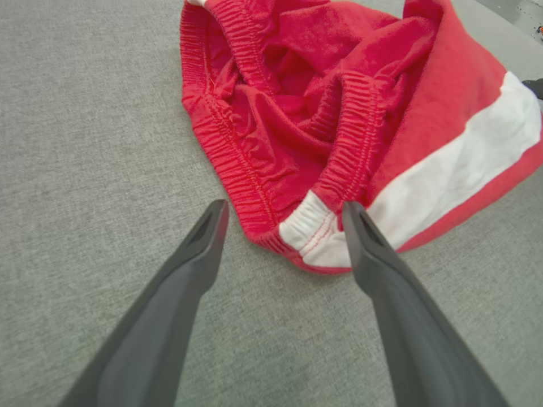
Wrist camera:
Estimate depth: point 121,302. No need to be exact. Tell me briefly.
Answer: Seen from the camera, point 121,302 lies at a depth of 11 centimeters.
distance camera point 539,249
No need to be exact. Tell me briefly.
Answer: Point 539,249 lies at roughly 17 centimeters from the camera.
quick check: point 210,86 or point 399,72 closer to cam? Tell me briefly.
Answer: For point 210,86 versus point 399,72, closer to the camera is point 399,72.
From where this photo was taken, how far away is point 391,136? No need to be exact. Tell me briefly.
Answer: The z-distance from the camera to point 391,136 is 11 centimeters.
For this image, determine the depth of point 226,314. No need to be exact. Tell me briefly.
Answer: The depth of point 226,314 is 11 centimeters.
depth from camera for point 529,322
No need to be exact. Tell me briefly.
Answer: The distance between the lens and point 529,322 is 14 centimeters.
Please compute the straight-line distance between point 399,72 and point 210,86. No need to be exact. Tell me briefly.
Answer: Between point 399,72 and point 210,86, the distance is 10 centimeters.
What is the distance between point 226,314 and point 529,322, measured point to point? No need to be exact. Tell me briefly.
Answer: As the crow flies, point 226,314 to point 529,322 is 16 centimeters.
